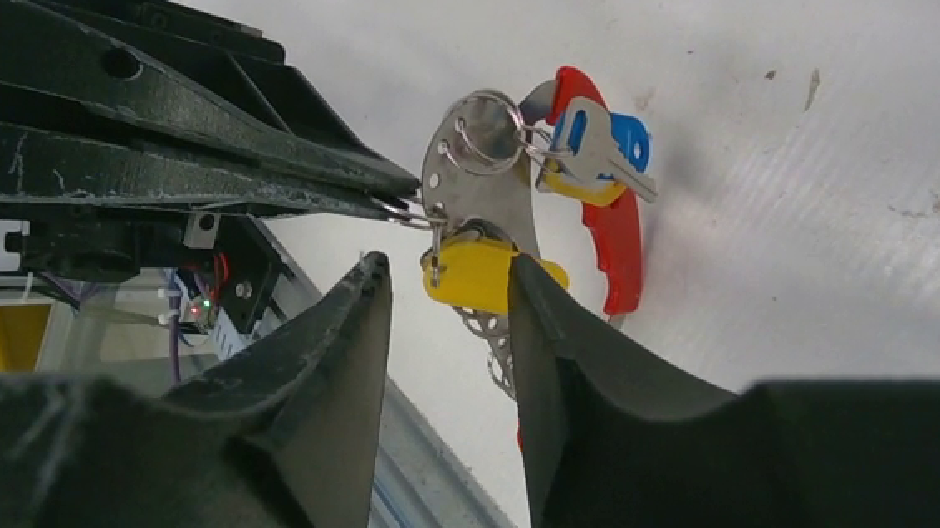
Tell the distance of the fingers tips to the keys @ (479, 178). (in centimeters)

Approximately 4.0 centimetres.

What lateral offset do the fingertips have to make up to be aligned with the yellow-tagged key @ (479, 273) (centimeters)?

About 0.8 centimetres right, I think.

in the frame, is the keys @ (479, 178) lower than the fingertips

No.

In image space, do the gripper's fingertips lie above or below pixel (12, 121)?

The gripper's fingertips appear below pixel (12, 121) in the 2D image.

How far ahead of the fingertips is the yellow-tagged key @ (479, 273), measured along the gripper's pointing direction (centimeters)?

About 1.4 centimetres, forward only.

